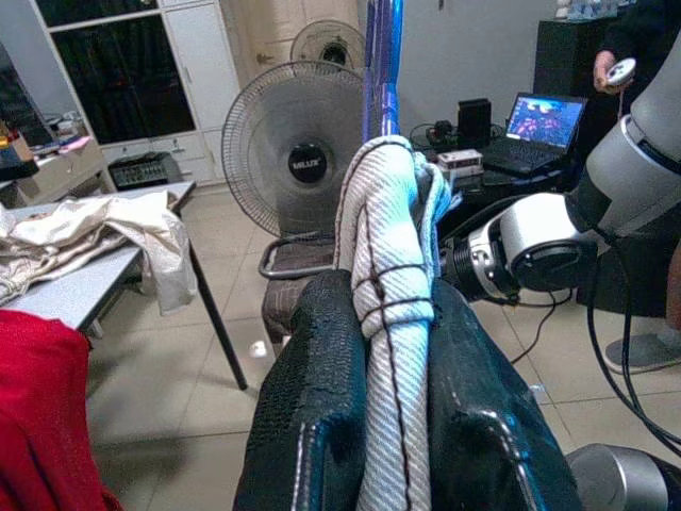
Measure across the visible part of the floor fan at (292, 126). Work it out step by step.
Actual size: about 43.1 cm
Endpoints: (292, 62), (292, 235)
Size in pixels = 235 - 62 = 173 px
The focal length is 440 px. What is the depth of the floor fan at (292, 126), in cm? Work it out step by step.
Depth = focal length * actual size / size in pixels = 440 * 43.1 / 173 = 109.6 cm
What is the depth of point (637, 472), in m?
0.360
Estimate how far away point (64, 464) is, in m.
0.519
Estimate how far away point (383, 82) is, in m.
0.114
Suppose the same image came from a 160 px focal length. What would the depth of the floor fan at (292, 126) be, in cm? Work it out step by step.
Depth = focal length * actual size / size in pixels = 160 * 43.1 / 173 = 39.9 cm
